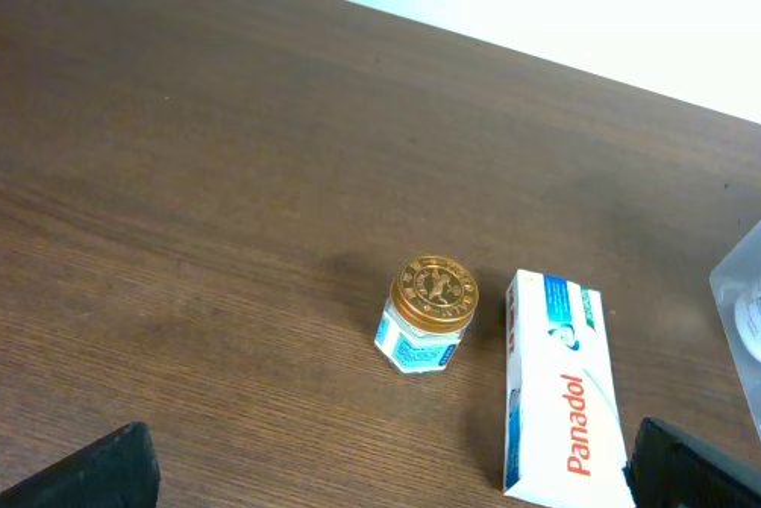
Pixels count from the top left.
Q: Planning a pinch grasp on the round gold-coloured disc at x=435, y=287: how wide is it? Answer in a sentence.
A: The estimated width of the round gold-coloured disc at x=435, y=287 is 1.5 inches.
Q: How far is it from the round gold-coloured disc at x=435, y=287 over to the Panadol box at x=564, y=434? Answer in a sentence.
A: From the round gold-coloured disc at x=435, y=287 to the Panadol box at x=564, y=434 it is 3.4 inches.
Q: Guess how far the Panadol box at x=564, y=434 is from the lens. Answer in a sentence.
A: The camera's distance to the Panadol box at x=564, y=434 comes out to 8.5 inches.
